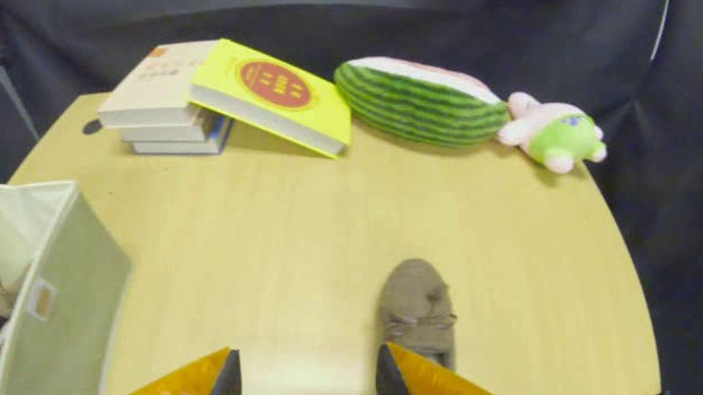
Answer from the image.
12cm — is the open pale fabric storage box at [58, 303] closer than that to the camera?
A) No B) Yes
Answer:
A
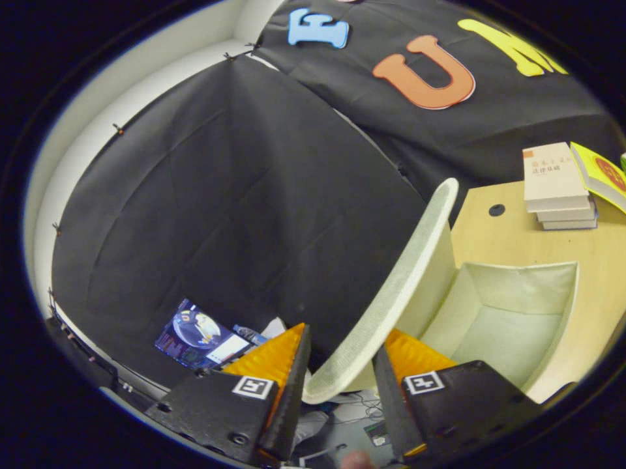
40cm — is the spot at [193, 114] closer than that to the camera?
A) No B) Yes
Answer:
A
